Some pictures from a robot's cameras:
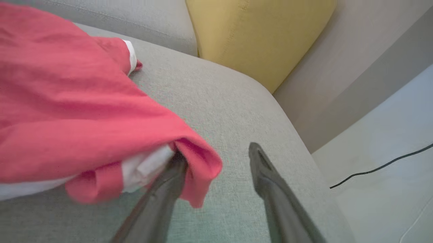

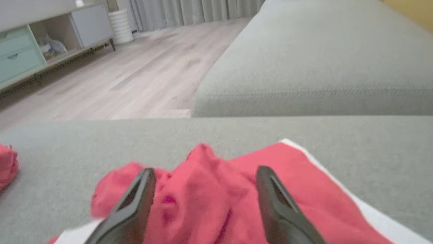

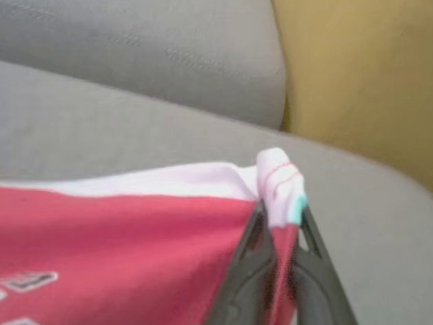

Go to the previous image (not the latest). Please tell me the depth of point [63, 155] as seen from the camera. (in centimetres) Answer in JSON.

{"answer_cm": 32.7}

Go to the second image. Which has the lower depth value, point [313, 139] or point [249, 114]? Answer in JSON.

{"answer": "point [313, 139]"}

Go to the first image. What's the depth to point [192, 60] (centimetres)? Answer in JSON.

{"answer_cm": 36.2}

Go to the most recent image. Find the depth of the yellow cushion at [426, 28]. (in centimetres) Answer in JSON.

{"answer_cm": 35.2}

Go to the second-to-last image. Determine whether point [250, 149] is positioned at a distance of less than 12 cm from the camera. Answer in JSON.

{"answer": false}

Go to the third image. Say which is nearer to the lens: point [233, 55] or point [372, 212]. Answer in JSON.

{"answer": "point [372, 212]"}

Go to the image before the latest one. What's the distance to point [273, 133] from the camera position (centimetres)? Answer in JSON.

{"answer_cm": 31.0}

